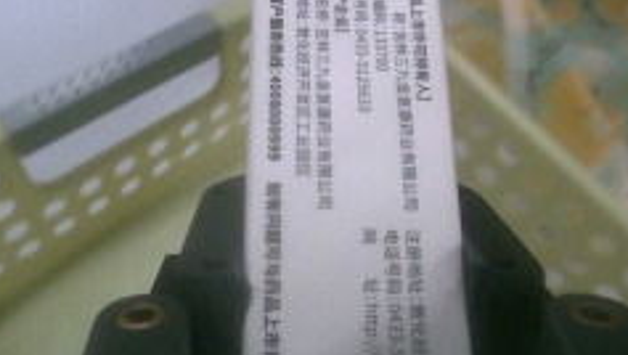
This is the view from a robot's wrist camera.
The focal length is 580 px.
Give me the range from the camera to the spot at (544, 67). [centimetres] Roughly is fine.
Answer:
29cm
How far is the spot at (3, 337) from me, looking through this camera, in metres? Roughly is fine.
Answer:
0.22m
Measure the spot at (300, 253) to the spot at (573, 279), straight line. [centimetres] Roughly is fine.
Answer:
18cm
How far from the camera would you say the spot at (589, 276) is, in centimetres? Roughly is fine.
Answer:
21cm
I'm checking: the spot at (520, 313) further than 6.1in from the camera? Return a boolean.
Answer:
false
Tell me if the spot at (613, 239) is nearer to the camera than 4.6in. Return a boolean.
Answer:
false
